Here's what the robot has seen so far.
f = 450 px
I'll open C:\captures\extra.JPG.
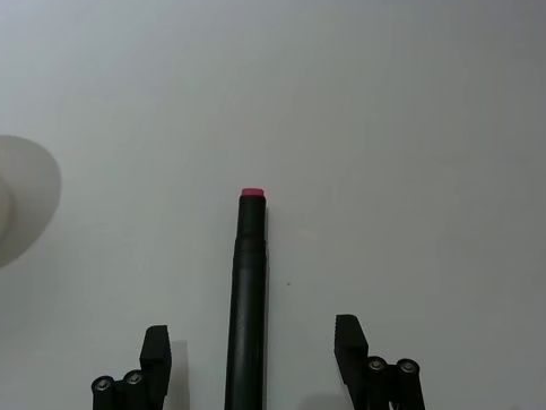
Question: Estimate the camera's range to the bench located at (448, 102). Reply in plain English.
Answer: Around 0.310 meters.

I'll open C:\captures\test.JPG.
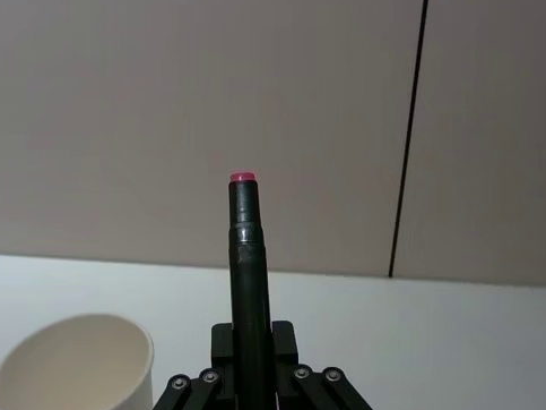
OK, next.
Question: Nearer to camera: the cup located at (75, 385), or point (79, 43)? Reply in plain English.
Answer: the cup located at (75, 385)

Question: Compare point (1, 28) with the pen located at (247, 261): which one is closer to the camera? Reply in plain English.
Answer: Going with the pen located at (247, 261).

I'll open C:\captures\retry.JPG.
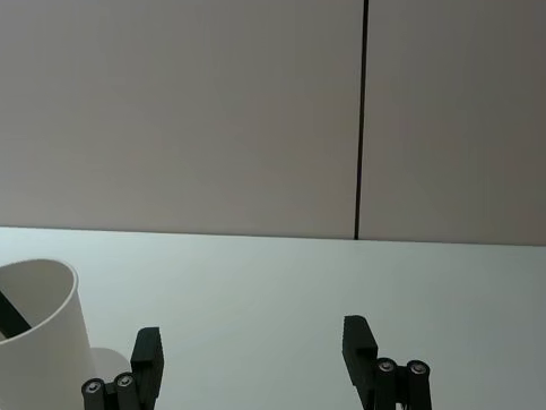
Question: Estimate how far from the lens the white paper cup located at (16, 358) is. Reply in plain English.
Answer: Its depth is about 0.262 meters.

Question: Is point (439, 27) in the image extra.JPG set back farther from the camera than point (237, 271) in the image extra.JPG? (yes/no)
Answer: yes

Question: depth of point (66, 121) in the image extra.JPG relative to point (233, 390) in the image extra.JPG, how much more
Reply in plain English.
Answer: That's about 0.086 meters.

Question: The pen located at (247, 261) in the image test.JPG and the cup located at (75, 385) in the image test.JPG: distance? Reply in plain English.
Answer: Looks like 0.186 meters.

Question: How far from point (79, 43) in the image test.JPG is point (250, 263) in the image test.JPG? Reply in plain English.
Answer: Approximately 0.345 meters.

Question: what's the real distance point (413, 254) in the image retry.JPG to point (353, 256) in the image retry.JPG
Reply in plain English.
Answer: approx 0.064 meters

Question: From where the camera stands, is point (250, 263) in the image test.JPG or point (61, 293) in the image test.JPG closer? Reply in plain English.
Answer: It's point (250, 263) in the image test.JPG.

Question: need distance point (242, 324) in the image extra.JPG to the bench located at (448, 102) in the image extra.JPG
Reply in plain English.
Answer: Looks like 0.207 meters.

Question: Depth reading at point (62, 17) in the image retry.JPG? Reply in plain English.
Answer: It's about 0.420 meters away.

